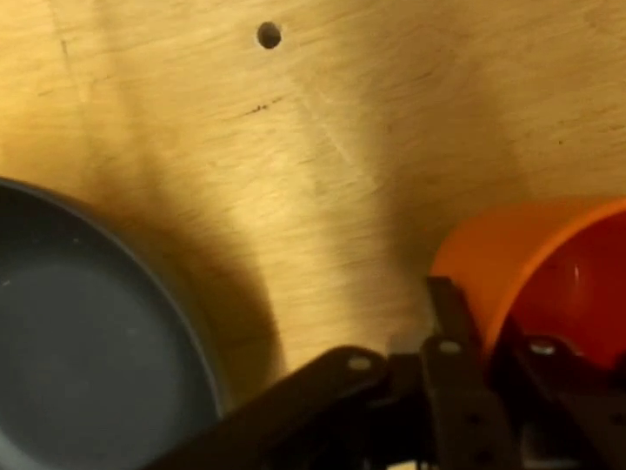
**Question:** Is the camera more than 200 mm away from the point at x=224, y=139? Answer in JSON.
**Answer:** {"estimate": true}

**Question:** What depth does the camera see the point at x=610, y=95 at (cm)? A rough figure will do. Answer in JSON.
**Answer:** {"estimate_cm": 23}

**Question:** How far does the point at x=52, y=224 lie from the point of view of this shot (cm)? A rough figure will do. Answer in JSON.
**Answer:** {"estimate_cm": 24}

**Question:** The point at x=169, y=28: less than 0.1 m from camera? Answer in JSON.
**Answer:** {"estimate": false}

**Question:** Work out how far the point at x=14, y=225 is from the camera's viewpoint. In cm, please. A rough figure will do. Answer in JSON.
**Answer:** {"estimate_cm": 24}

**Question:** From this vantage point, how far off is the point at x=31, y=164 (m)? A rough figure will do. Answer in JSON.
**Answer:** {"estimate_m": 0.27}

